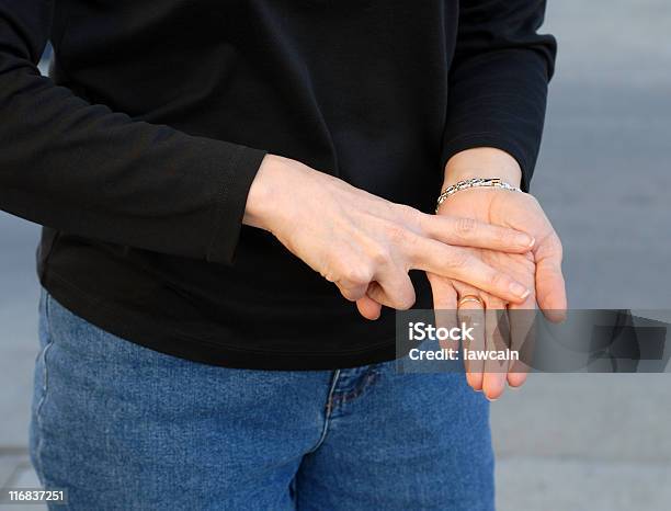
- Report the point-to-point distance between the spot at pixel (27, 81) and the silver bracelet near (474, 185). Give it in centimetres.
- 34.2cm
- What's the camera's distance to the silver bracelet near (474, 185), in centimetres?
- 107.2cm
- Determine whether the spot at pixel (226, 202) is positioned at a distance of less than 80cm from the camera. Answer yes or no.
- no
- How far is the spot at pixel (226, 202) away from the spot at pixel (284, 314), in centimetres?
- 15.0cm
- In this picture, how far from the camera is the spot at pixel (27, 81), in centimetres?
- 95.6cm
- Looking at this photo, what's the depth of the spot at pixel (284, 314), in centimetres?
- 107.5cm
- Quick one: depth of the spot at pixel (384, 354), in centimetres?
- 112.1cm
